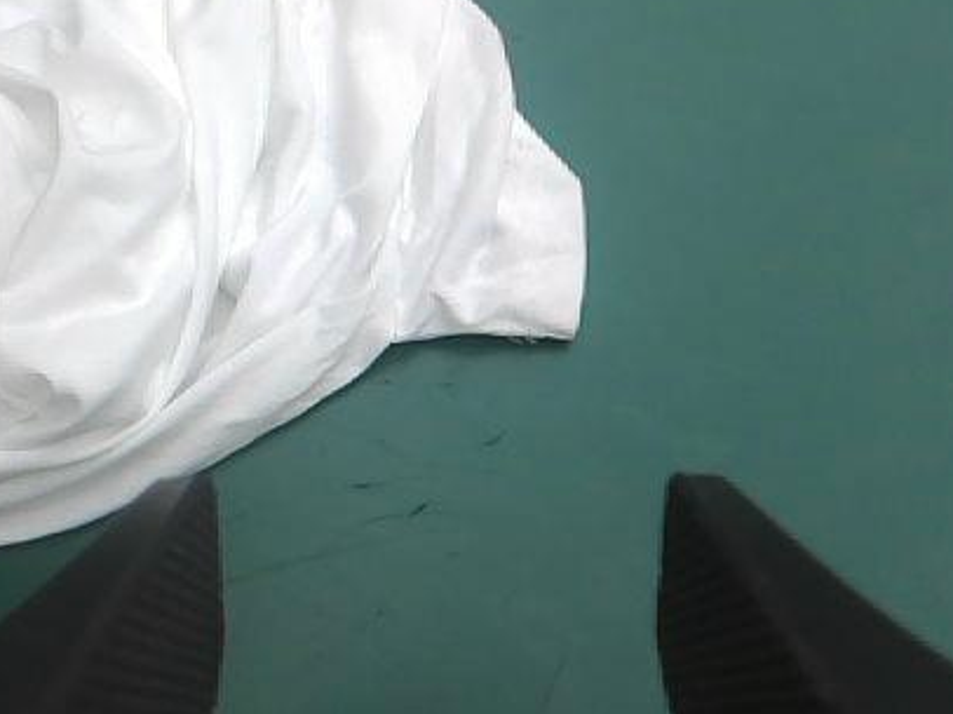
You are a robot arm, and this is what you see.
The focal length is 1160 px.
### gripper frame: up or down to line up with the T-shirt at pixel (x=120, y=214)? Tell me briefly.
It's down.

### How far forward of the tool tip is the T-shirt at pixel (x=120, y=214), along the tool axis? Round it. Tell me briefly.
23 centimeters from the fingertips.

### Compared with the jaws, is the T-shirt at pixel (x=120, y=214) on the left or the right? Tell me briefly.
Left.

